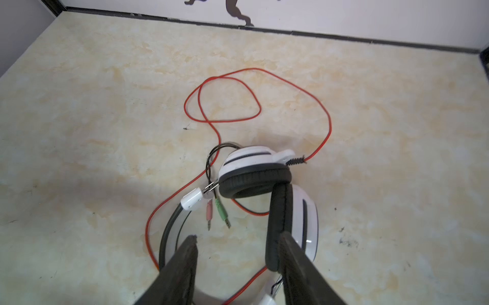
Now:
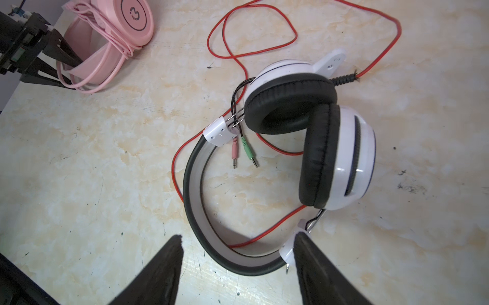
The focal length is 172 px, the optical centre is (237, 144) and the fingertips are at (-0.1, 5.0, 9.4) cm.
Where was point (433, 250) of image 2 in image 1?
[366, 295]
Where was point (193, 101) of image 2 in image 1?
[169, 160]
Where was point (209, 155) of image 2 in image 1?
[185, 218]
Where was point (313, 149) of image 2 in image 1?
[275, 222]
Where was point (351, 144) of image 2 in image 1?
[301, 222]
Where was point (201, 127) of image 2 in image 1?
[176, 187]
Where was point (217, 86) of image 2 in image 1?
[193, 147]
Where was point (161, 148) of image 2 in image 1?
[134, 209]
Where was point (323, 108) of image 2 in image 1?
[281, 188]
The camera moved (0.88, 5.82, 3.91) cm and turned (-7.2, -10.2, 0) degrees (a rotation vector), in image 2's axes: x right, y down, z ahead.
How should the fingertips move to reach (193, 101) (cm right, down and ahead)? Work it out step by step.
In image 1: (169, 160)
Lens distortion: small, but non-square pixels can throw off triangulation
Depth by eye ≈ 30.2 cm
Right of the camera ≈ -7.7 cm
Down from the camera ≈ -7.1 cm
From the fingertips = (right, down, depth) - fingertips = (-7.7, -7.1, 30.2) - (-0.1, 5.0, 9.4) = (-7.6, -12.1, 20.8) cm
Would closing now pinch that exact spot? no
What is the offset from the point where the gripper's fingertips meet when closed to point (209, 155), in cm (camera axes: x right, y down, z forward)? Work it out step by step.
In image 1: (185, 218)
Lens distortion: small, but non-square pixels can throw off triangulation
Depth by eye ≈ 24.8 cm
Right of the camera = (x - centre x) · depth / focal length = (209 - 237) · 24.8 / 172 = -4.0 cm
Down from the camera = (y - centre y) · depth / focal length = (155 - 144) · 24.8 / 172 = 1.6 cm
From the fingertips = (right, down, depth) - fingertips = (-4.0, 1.6, 24.8) - (-0.1, 5.0, 9.4) = (-3.9, -3.4, 15.4) cm
Would closing now pinch that exact spot? no
